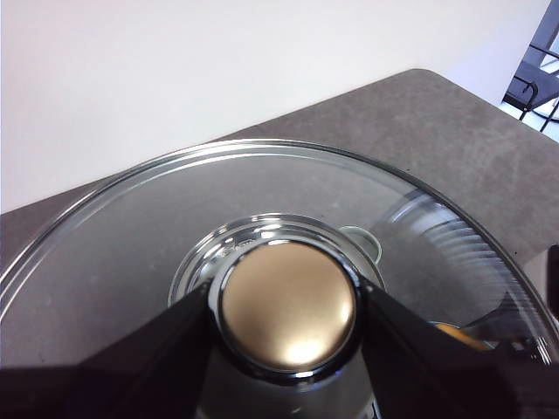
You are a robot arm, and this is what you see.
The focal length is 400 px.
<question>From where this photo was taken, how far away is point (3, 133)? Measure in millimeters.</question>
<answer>583mm</answer>
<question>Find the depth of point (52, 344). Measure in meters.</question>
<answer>0.182m</answer>
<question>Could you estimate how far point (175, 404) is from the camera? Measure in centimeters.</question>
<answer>9.3cm</answer>
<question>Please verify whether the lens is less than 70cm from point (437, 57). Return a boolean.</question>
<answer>false</answer>
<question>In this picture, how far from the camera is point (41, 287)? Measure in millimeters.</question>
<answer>169mm</answer>
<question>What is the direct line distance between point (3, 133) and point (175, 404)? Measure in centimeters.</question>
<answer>64.5cm</answer>
